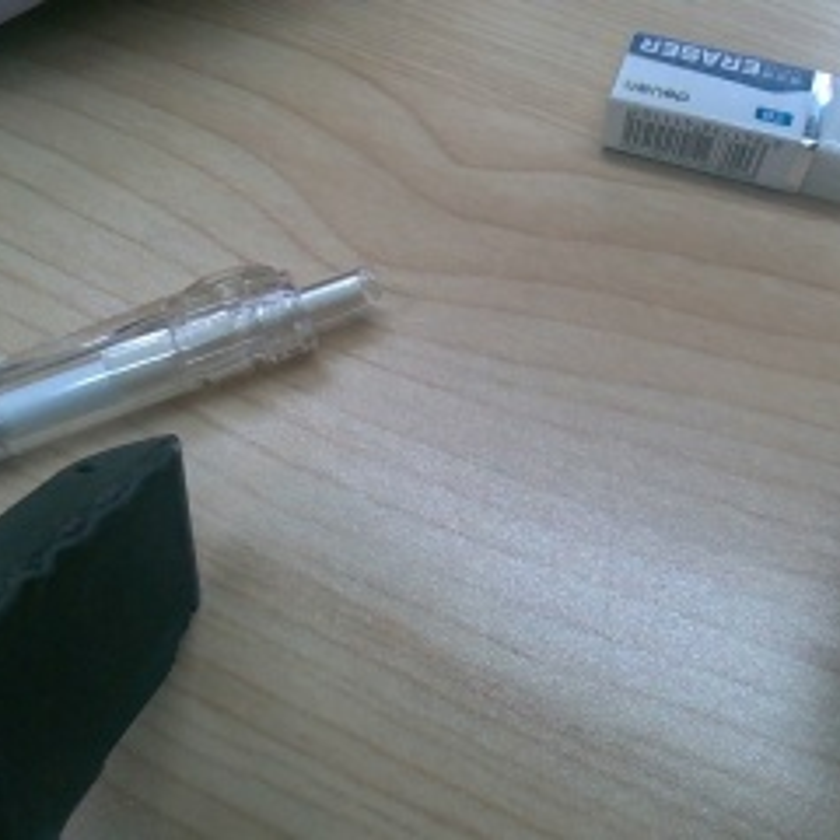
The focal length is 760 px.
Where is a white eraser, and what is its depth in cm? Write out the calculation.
Location: (733, 113)
Opposite edges: (734, 176), (759, 60)
Size in pixels = √((759 − 734)² + (176 − 60)²) = 119 px
True size ≈ 1.9 cm
Depth = focal length × true size / size in pixels = 760 × 1.9 / 119 = 12.1 cm
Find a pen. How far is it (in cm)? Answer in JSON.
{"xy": [239, 323], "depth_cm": 10.5}
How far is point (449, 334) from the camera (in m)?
0.115
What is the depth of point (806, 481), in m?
0.105
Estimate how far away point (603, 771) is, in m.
0.089
